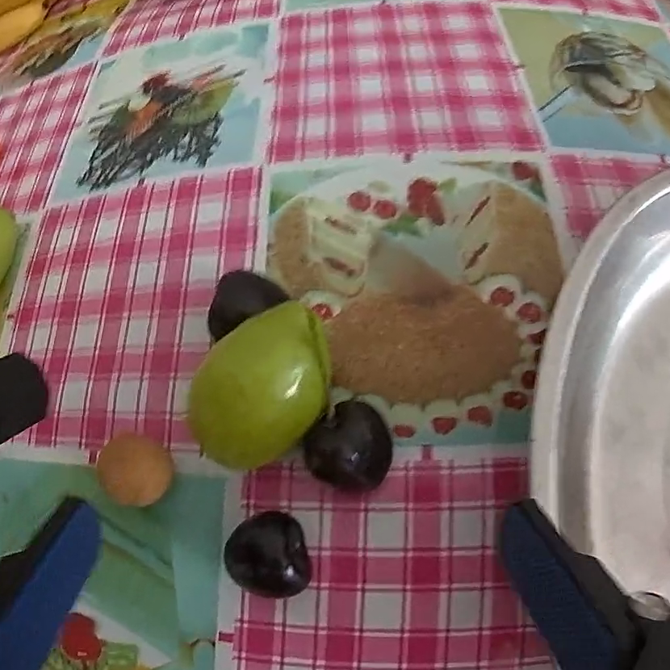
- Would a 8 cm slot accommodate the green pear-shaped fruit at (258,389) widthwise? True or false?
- true
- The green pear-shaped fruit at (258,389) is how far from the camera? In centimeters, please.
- I'd say 13.6 cm.
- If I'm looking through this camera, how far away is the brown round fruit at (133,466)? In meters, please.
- Around 0.153 m.
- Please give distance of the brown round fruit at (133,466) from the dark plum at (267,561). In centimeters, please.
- Around 5.4 cm, point to point.
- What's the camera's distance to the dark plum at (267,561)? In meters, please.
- Looks like 0.134 m.
